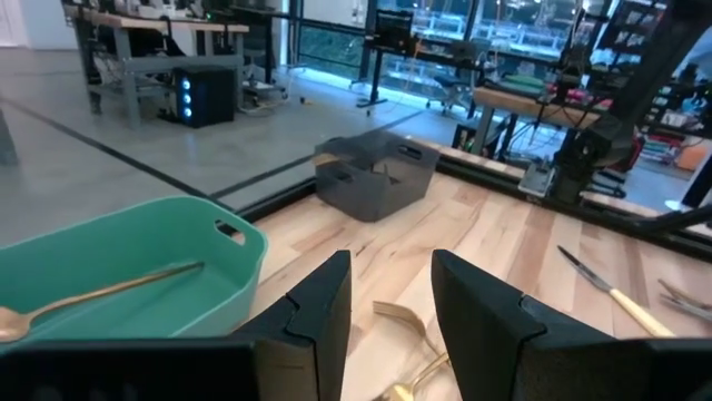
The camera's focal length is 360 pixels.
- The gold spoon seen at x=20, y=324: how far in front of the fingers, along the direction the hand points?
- 9.6 cm along the approach axis.
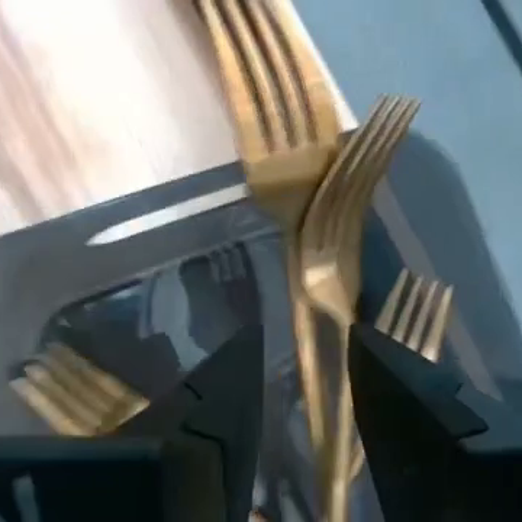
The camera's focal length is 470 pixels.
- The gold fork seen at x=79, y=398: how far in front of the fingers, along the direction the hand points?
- 3.7 cm along the approach axis.
